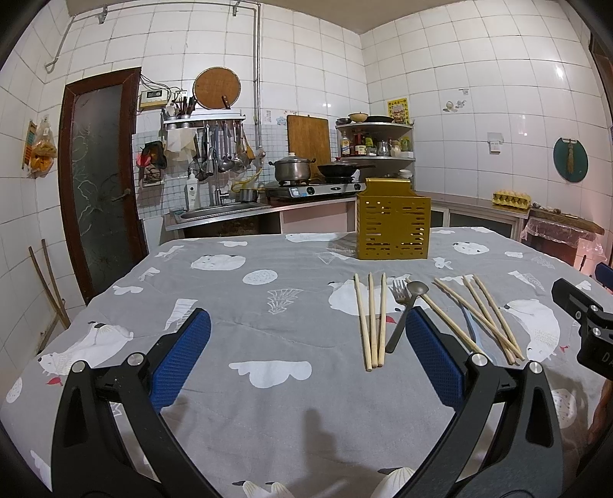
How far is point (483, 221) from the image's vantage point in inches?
46.01

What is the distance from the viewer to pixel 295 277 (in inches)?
16.11

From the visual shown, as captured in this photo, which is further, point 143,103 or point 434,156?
point 434,156

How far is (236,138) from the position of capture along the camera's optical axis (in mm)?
1559

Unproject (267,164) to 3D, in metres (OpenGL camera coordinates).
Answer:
(-0.304, 0.626, -1.774)

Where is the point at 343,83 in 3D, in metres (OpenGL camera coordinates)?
(0.380, 1.665, -2.023)

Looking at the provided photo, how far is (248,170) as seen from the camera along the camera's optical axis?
66.24 inches

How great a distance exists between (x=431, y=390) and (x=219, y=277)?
1.239ft

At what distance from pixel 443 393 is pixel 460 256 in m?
0.489

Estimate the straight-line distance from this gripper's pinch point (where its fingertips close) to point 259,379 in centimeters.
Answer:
11.9

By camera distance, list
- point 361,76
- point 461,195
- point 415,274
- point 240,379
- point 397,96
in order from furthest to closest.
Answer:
point 361,76
point 397,96
point 461,195
point 415,274
point 240,379

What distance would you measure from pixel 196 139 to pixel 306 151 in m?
0.932

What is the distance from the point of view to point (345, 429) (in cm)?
13.8

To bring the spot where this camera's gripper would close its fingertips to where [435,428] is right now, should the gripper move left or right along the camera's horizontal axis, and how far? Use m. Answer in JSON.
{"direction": "right", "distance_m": 0.100}

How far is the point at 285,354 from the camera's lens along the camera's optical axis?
0.745 feet

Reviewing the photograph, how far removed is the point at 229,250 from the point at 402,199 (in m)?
0.408

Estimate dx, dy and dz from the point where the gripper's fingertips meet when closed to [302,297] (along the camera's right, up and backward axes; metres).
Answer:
(-0.005, -0.043, -0.213)

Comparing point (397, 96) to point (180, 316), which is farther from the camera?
point (397, 96)

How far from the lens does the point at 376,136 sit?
2113 mm

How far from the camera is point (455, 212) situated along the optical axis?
51.16 inches

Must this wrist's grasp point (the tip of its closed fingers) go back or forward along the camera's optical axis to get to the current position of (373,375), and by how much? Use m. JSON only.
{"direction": "forward", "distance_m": 0.060}

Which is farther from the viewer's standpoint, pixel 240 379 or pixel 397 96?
pixel 397 96

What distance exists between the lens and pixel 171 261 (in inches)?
19.12

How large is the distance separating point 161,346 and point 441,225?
165.8cm

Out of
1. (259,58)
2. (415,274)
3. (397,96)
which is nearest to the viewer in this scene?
(415,274)

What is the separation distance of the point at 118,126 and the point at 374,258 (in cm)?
174.3

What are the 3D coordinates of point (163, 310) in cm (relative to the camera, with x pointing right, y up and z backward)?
(-21.3, -9.9, -29.8)
